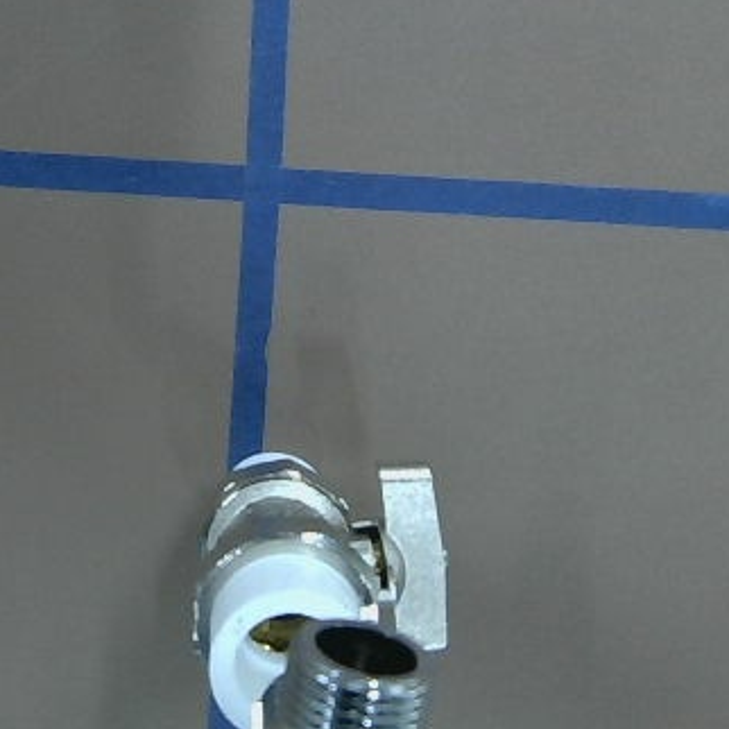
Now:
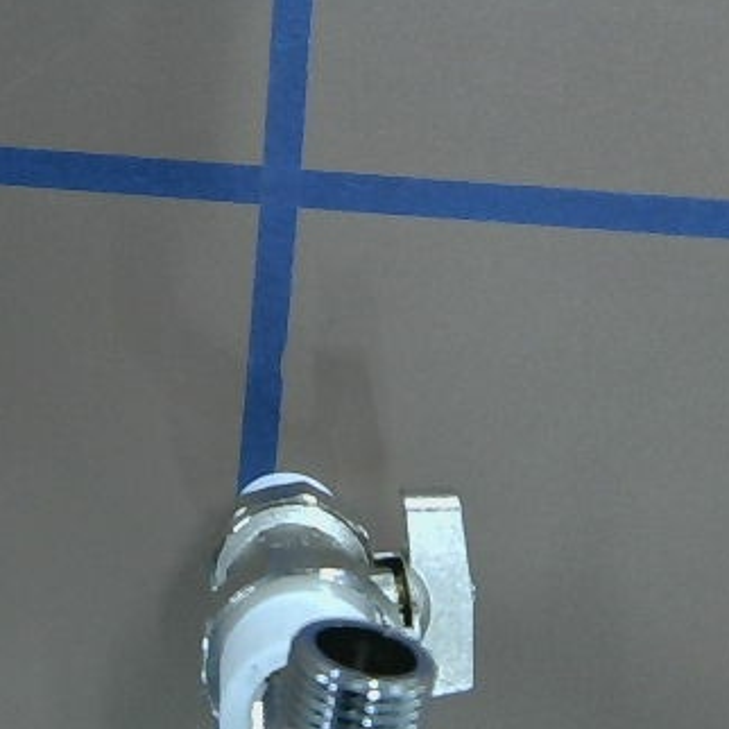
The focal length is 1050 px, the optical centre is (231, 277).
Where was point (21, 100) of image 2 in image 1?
[19, 107]
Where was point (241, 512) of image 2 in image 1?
[229, 487]
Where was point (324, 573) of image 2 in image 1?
[305, 537]
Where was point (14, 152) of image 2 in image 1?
[13, 156]
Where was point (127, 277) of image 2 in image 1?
[121, 271]
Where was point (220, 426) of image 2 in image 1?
[210, 409]
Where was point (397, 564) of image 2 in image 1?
[374, 532]
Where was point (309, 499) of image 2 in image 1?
[293, 474]
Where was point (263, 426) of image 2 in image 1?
[250, 409]
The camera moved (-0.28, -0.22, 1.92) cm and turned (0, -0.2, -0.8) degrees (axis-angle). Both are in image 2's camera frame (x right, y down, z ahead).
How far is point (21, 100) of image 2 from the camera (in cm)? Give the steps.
Same point in image 1: (19, 107)
Lens distortion: small
With the camera's turn undone = (19, 107) rotated by (0, 0.2, 0.8) degrees = (25, 104)
Disparity in x = 25 − 21 = 4 px, too small to triangulate
Estimated depth ≈ 27.4 cm
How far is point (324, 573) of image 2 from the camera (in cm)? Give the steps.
Same point in image 1: (305, 537)
Lens distortion: small
With the camera's turn undone = (305, 537) rotated by (0, 0.2, 0.8) degrees = (305, 538)
Disparity in y = 538 − 573 = -35 px
Pixels from centre = 538 − 277 = 261 px
Depth = (focal length × move down − pixels from centre × move ahead) / disparity = (1050 × (-0.22) − 261 × 1.92) / (-35) = (-231 − 501.12) / (-35) = -732.12 / (-35) = 20.9 cm
